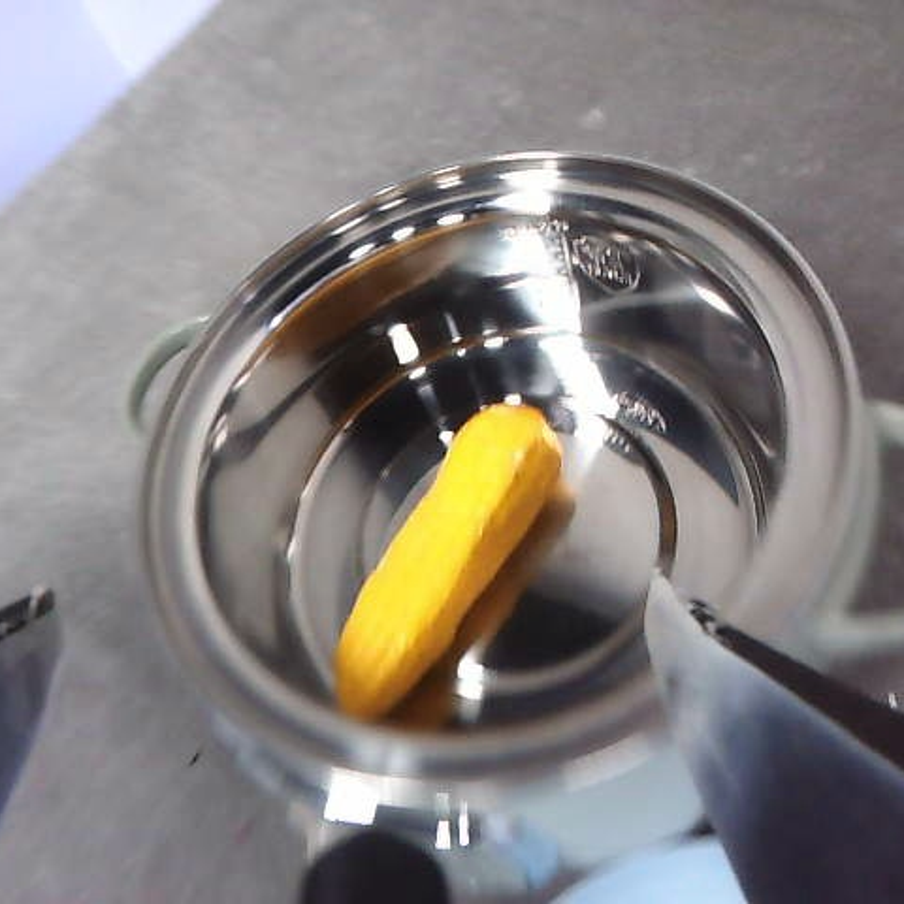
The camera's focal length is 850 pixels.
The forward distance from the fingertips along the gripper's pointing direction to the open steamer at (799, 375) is 5 in.
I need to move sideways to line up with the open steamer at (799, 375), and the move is 5 in to the right.
